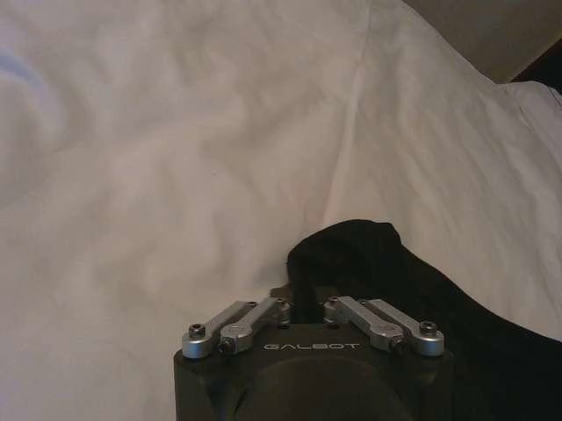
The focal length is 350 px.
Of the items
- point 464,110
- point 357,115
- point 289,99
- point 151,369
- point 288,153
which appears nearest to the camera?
point 151,369

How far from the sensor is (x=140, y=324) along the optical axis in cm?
15.6

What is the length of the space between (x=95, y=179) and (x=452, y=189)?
39.0 centimetres

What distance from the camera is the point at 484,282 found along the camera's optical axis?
34.3cm

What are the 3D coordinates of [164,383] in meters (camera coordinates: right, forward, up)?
(-0.051, 0.149, -0.073)

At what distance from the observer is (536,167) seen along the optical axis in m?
0.647

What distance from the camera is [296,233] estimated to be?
248mm

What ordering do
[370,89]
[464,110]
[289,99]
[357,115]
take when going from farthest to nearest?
[464,110], [370,89], [357,115], [289,99]

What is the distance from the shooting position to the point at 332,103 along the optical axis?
380 millimetres

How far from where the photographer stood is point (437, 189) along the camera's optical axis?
0.401 metres

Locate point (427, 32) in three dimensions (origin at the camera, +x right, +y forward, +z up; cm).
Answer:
(39.9, 94.8, 50.4)

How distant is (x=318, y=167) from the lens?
29.9cm

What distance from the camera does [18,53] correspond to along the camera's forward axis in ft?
0.683

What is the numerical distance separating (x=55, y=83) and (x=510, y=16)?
133.84 inches

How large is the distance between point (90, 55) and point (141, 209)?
0.411 feet

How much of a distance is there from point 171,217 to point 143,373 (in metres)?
0.089

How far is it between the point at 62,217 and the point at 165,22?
0.725 ft

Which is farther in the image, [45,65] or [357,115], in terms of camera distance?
[357,115]

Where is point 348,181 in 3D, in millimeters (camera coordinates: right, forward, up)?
(59, 311, 30)

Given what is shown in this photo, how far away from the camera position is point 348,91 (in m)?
0.417

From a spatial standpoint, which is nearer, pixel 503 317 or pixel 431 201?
pixel 503 317

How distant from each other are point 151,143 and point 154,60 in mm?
88

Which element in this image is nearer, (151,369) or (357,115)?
(151,369)
